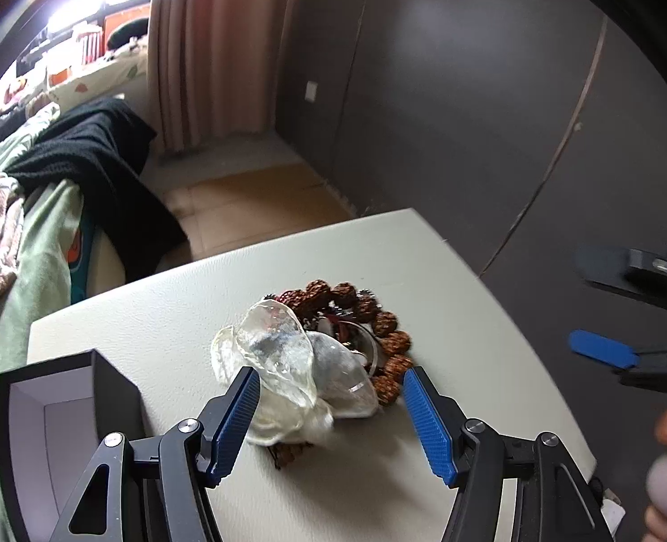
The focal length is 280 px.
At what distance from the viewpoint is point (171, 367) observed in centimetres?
15.6

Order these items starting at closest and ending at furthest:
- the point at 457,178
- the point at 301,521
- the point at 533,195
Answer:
the point at 301,521, the point at 533,195, the point at 457,178

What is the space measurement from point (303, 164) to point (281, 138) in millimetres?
341

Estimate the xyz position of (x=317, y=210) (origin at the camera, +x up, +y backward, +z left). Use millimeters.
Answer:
(231, -1032, 61)

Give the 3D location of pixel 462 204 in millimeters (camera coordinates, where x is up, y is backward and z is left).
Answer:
(171, -618, -318)

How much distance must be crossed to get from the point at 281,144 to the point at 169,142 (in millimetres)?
618

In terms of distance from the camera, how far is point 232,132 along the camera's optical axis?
1334mm

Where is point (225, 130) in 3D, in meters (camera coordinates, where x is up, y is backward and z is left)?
(0.791, -1.303, 0.583)

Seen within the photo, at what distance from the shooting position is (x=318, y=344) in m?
0.12

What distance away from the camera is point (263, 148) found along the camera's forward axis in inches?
53.56

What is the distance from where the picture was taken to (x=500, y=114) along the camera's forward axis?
0.44m

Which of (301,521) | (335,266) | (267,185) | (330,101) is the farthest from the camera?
(267,185)

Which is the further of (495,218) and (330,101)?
(330,101)

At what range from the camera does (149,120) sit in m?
0.98

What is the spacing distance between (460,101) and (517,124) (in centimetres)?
15.7

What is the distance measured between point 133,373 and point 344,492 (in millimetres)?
160

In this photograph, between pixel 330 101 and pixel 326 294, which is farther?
pixel 330 101

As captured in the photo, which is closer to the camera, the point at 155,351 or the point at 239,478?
the point at 239,478

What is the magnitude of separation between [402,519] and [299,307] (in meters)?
0.15

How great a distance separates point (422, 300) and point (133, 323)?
239 millimetres

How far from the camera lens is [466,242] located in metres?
0.64

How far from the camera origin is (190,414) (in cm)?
13.9

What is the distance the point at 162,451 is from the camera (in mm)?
53
